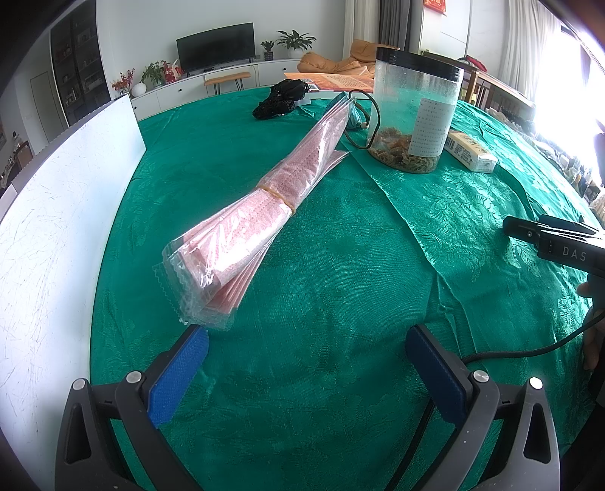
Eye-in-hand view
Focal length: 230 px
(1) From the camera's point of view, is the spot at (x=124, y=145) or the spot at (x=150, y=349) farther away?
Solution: The spot at (x=124, y=145)
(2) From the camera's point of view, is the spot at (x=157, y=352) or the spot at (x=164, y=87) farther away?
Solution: The spot at (x=164, y=87)
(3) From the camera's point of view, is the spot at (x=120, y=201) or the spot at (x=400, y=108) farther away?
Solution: The spot at (x=120, y=201)
